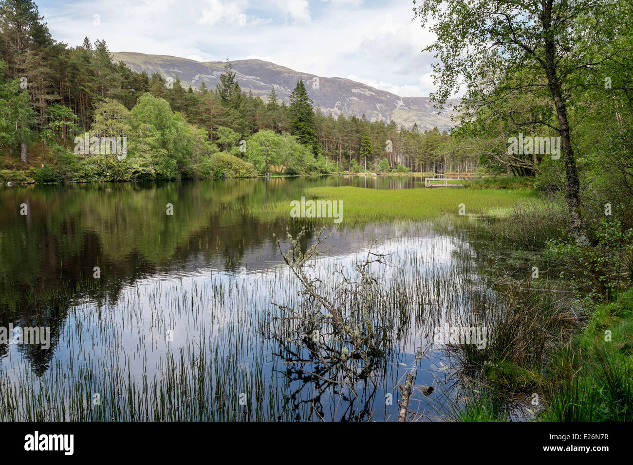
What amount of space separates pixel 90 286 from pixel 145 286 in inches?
77.6

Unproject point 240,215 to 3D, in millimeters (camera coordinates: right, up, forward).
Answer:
(-6458, 1433, 29922)

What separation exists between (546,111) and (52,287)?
18157mm

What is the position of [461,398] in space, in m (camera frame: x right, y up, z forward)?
(2.61, -2.99, 6.31)

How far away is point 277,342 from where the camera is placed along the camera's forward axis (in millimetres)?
8594

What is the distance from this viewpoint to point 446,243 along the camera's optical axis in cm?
1984

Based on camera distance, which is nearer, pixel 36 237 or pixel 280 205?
pixel 36 237

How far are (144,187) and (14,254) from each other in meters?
41.5

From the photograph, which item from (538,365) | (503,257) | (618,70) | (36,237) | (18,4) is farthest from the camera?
(18,4)

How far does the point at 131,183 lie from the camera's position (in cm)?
6388

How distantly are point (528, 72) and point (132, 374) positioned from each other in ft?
54.7

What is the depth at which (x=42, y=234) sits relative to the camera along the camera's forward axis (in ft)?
69.1

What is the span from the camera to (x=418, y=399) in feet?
21.1

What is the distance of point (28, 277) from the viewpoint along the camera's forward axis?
13445mm

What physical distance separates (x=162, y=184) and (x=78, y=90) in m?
29.1

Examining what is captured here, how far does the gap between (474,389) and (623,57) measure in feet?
40.9

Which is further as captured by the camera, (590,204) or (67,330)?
(590,204)

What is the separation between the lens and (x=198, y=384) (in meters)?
6.48

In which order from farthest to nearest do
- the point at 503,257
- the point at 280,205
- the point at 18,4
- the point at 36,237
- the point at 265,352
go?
the point at 18,4
the point at 280,205
the point at 36,237
the point at 503,257
the point at 265,352

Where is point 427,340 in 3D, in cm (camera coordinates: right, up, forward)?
(275, -267, 867)

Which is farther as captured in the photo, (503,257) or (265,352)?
(503,257)

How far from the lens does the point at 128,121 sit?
63.8 metres

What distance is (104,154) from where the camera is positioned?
6100 cm
